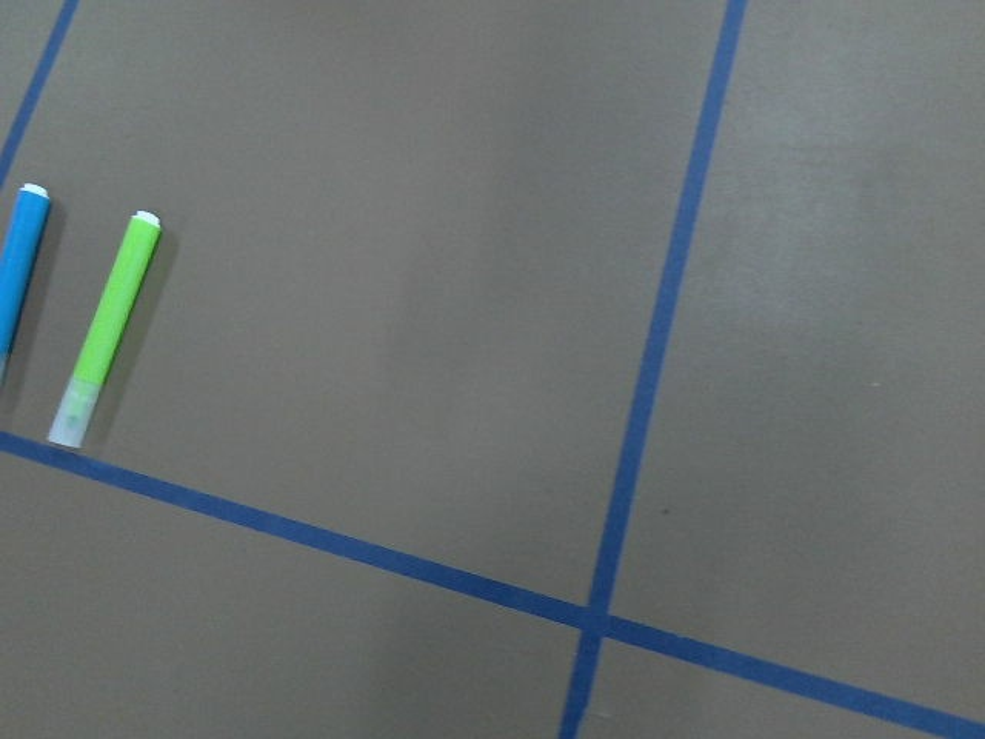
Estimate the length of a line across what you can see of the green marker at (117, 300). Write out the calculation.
Actual size ≈ 13.3 cm
Edges: (63, 444), (150, 214)
Size in pixels = √((150 - 63)² + (444 - 214)²) = 246 px
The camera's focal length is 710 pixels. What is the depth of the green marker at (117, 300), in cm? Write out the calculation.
Depth = focal length × actual size / size in pixels = 710 × 13.3 / 246 = 38.4 cm
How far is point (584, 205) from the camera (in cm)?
37.2
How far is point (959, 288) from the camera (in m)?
0.34
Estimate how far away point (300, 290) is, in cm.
38.4
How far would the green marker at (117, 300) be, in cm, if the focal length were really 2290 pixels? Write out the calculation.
Depth = focal length × actual size / size in pixels = 2290 × 13.3 / 246 = 123.8 cm
